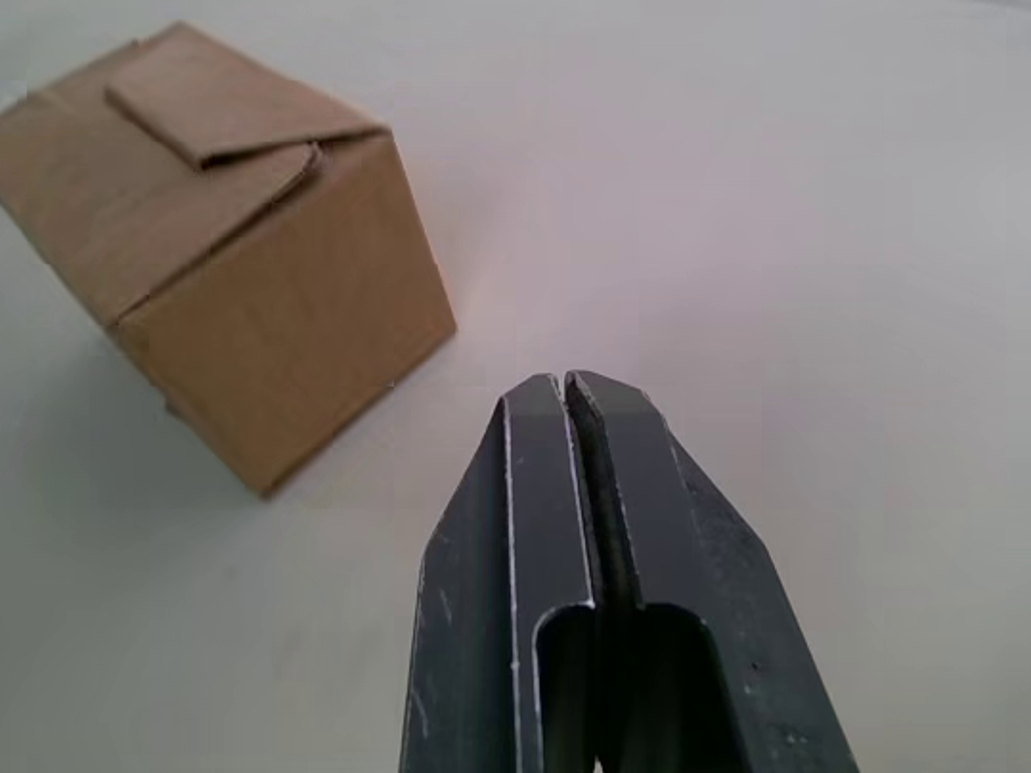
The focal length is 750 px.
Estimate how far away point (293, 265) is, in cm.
15.8
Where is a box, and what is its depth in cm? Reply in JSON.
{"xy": [220, 211], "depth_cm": 15.0}
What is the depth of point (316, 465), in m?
0.20
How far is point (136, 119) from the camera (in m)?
0.18
